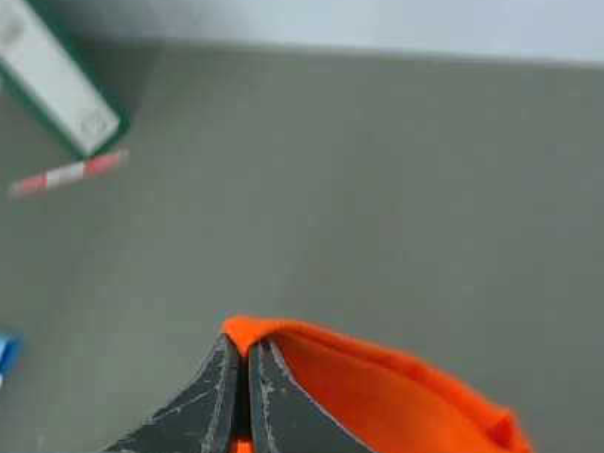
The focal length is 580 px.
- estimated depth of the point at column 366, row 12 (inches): 23.1
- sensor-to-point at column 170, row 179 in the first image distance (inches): 23.7
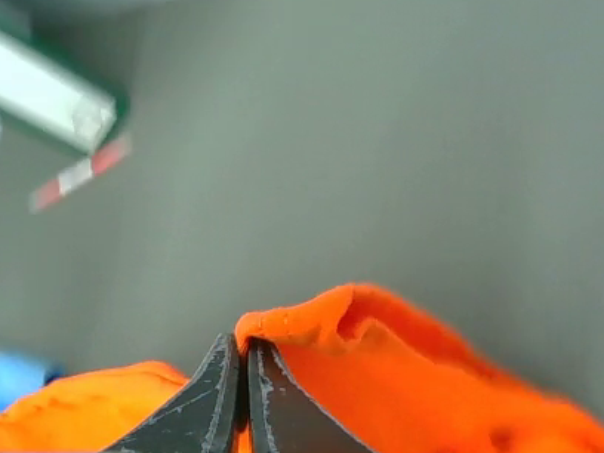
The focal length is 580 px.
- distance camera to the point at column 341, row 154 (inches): 17.5
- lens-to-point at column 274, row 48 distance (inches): 20.2
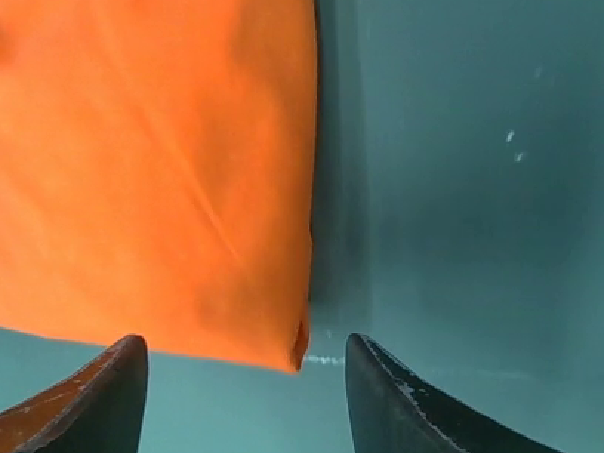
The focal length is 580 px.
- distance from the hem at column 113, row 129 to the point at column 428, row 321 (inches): 4.0
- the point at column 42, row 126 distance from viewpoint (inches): 6.5
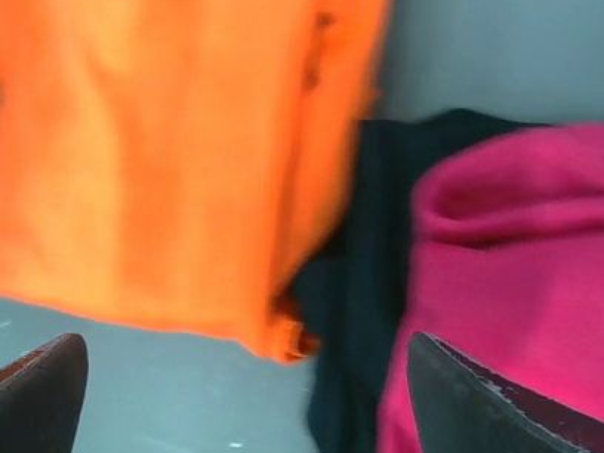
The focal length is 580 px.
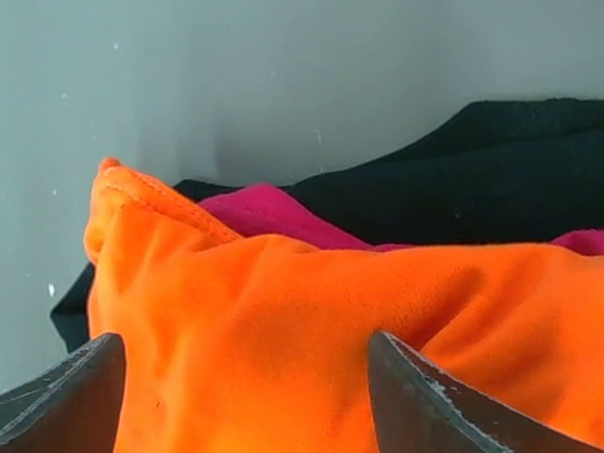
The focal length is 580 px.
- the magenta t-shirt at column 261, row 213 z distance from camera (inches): 8.9
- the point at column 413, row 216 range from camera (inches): 8.6
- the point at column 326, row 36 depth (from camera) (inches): 9.7
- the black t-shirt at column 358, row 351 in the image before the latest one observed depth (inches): 8.5
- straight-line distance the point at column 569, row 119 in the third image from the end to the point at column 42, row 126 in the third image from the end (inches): 5.4
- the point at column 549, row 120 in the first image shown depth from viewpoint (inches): 20.9
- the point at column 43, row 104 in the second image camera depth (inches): 20.3
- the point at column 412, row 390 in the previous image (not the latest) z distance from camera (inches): 5.8
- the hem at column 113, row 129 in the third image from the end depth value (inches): 6.2
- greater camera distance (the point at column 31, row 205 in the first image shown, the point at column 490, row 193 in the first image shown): point at column 31, row 205 in the first image shown
